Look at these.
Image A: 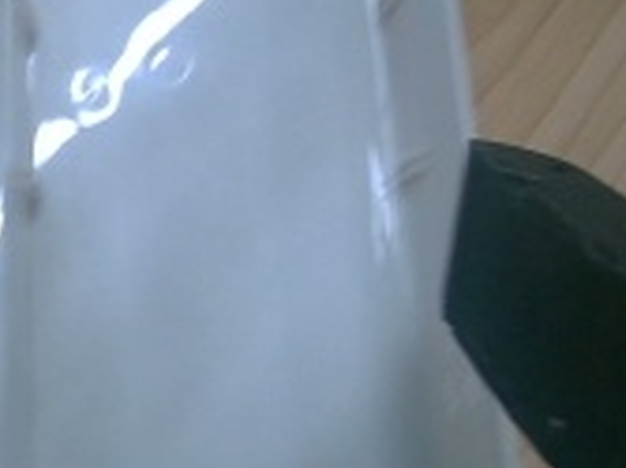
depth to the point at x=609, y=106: 20 centimetres.
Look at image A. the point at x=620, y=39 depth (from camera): 20 centimetres.
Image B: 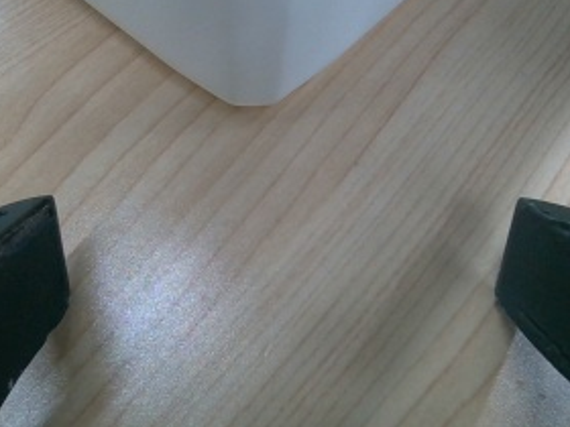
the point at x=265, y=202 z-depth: 11 centimetres.
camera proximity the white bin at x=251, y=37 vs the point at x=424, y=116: The white bin at x=251, y=37.
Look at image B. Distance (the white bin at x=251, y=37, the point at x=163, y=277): 5 centimetres.
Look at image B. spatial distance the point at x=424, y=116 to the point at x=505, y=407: 7 centimetres.
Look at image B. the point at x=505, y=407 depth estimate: 9 centimetres.
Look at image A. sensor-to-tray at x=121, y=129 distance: 17 centimetres.
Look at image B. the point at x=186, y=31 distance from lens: 9 centimetres.
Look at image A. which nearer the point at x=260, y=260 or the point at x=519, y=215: The point at x=519, y=215.
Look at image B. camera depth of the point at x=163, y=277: 10 centimetres.
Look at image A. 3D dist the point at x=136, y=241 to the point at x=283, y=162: 4 centimetres.
